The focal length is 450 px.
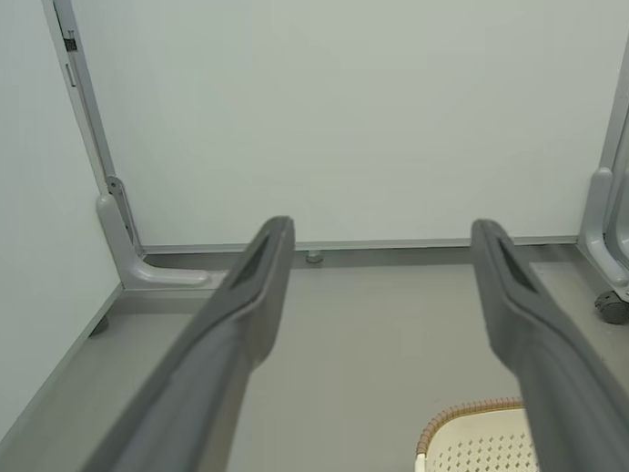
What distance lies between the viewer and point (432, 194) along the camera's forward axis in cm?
87.1

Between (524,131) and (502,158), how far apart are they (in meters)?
0.064

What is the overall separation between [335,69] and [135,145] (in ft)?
1.310

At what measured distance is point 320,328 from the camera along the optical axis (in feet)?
2.762

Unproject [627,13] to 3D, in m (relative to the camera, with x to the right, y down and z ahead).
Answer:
(0.536, -0.383, 0.674)

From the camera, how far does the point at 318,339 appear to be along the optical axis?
81.8 cm

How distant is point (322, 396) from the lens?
0.711 metres

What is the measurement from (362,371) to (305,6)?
61.0cm

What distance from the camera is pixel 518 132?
79.3 centimetres

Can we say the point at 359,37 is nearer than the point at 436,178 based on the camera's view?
Yes

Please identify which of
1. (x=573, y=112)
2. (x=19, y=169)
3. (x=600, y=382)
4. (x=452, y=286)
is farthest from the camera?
(x=452, y=286)

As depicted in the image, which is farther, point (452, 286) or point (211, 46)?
point (452, 286)

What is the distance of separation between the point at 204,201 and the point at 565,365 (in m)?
0.885

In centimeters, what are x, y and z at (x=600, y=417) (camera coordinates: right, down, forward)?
(4.1, 2.6, 6.0)

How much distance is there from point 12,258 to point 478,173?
758 millimetres

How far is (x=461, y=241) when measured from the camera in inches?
36.21

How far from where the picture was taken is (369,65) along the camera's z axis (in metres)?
0.753

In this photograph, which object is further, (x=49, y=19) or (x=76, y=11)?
(x=76, y=11)

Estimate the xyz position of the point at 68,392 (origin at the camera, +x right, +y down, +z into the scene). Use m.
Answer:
(-0.392, 0.250, 0.768)

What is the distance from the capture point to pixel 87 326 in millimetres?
765

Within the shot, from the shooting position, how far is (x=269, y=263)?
0.093 meters

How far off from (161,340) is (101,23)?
55.6 centimetres

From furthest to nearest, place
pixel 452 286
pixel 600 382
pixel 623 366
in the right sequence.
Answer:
pixel 452 286
pixel 623 366
pixel 600 382
